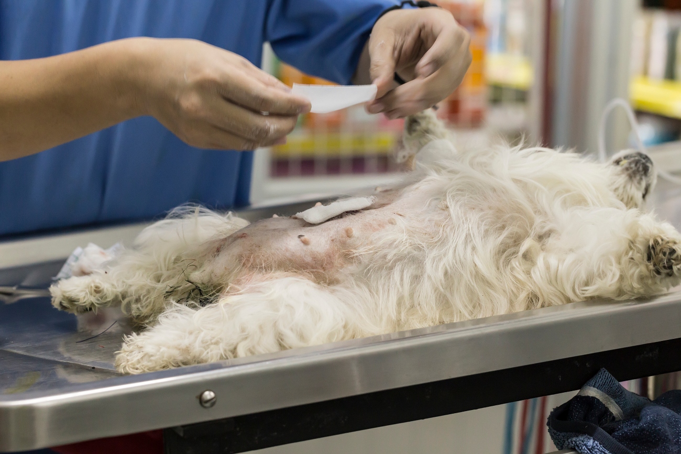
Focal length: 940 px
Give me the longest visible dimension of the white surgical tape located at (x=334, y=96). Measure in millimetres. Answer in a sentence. The maximum extent of the white surgical tape located at (x=334, y=96) is roughly 75 mm.
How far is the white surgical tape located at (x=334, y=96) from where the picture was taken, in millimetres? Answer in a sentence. The range from the camera to the white surgical tape located at (x=334, y=96) is 867 mm.
